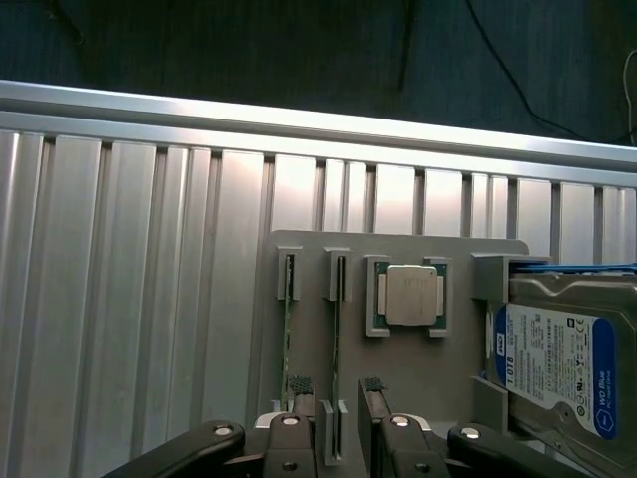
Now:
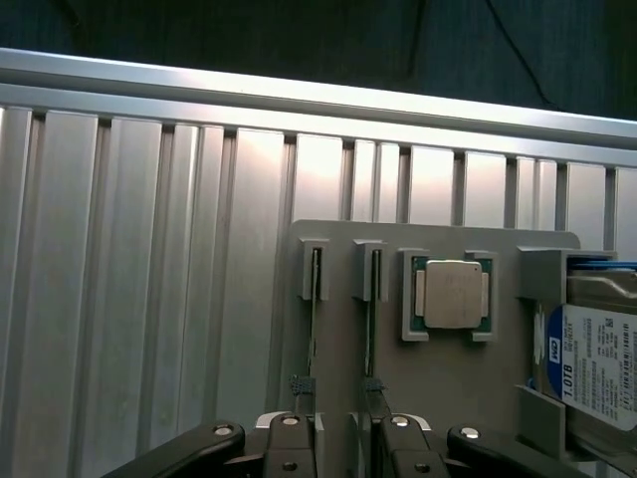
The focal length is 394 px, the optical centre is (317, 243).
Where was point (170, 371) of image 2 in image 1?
[162, 364]
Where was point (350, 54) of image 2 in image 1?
[342, 69]
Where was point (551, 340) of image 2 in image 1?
[498, 335]
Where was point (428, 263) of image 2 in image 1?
[389, 268]
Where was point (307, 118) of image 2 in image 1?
[284, 140]
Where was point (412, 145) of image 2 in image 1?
[378, 164]
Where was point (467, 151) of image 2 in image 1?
[426, 169]
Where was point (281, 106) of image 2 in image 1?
[261, 130]
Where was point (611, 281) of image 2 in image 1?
[539, 282]
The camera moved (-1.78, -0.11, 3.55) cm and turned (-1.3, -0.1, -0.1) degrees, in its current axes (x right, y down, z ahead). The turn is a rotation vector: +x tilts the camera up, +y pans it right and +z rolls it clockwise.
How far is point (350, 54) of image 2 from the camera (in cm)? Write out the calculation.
Same point in image 1: (342, 69)
Lens distortion: small
With the camera's turn undone = (342, 69) rotated by (1.3, 0.1, 0.1) degrees = (343, 58)
Shift in x = 343 - 350 = -7 px, too small to triangulate
Depth by eye ≈ 116.4 cm
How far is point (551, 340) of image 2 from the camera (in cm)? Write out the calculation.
Same point in image 1: (498, 335)
Lens distortion: small
With the camera's turn undone = (498, 335) rotated by (1.3, 0.1, 0.1) degrees = (498, 326)
Shift in x = 498 - 551 = -53 px
Pixels from centre = 498 - 317 = 181 px
Depth = (focal length * move right - pixels from centre * move ahead) / shift = (394 * (-1.78) - 181 * 3.55) / (-53) = (-701.32 - 642.55) / (-53) = -1343.87 / (-53) = 25.4 cm
